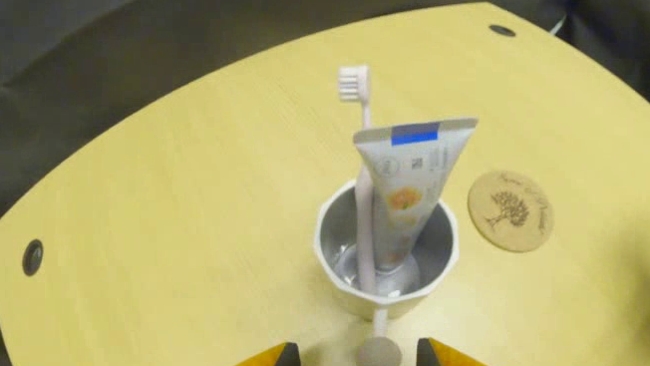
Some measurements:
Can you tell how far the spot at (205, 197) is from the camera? 0.326 meters
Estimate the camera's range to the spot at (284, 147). 0.360 meters
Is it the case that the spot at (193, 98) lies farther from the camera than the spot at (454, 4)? no
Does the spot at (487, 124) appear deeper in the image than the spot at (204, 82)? no
